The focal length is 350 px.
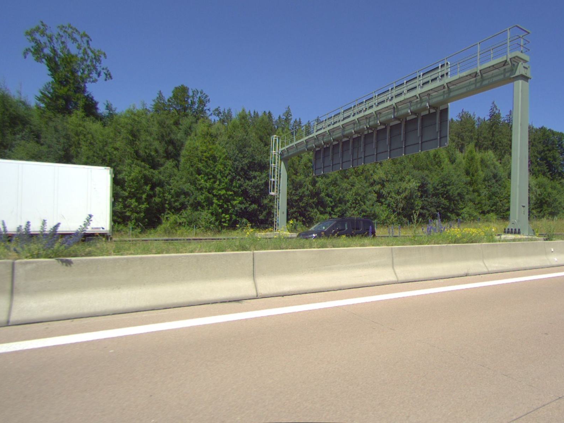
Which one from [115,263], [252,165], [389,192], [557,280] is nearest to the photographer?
[115,263]

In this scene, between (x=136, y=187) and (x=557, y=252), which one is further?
(x=136, y=187)

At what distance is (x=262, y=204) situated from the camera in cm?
3877

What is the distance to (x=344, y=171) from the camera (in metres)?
47.6

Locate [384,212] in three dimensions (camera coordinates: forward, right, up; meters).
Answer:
(45.75, 13.71, -0.06)

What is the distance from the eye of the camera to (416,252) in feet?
28.0

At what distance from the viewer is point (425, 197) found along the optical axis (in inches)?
1940

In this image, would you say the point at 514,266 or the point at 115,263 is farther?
the point at 514,266

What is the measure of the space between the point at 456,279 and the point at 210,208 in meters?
31.3

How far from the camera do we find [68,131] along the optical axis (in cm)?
3319

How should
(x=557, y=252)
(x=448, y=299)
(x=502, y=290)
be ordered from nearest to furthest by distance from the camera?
(x=448, y=299)
(x=502, y=290)
(x=557, y=252)

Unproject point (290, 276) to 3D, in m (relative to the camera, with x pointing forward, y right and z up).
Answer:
(6.81, 0.17, -1.23)

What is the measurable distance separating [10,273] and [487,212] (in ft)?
205

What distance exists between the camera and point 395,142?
19.4m

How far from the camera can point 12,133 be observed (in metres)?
34.2

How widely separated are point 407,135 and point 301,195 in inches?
862

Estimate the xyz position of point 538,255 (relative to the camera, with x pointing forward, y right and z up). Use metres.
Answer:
(11.03, 8.55, -1.42)

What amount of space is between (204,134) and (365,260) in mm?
33686

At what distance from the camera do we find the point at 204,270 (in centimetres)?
611

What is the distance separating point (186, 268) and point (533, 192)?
78856 mm

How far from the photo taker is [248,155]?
39.6 meters

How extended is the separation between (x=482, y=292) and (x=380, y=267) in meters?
2.14

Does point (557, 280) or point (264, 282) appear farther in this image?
point (557, 280)
